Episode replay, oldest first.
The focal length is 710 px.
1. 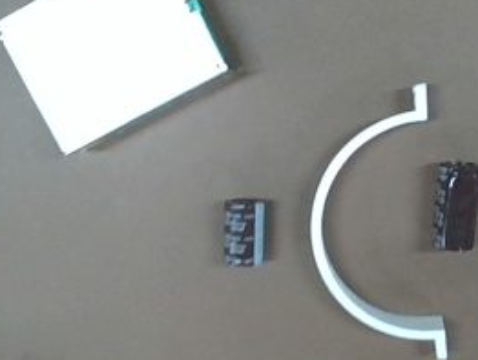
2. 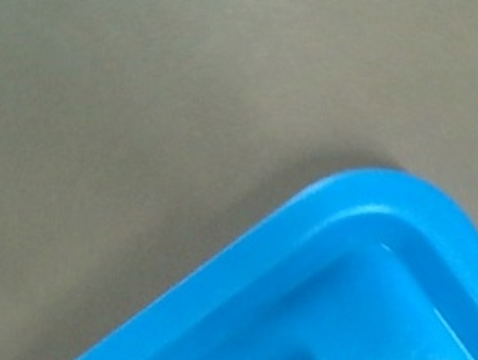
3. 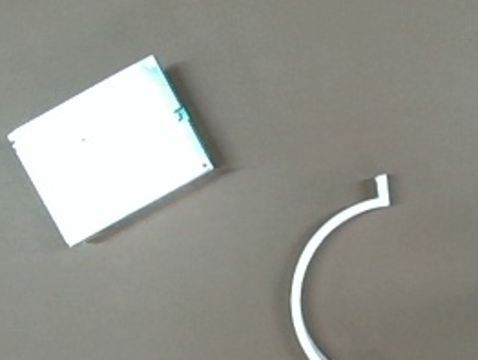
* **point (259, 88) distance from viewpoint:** 587 mm
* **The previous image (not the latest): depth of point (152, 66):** 259 mm
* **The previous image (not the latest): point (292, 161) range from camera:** 251 mm
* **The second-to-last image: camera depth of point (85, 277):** 259 mm
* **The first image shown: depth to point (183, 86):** 492 mm
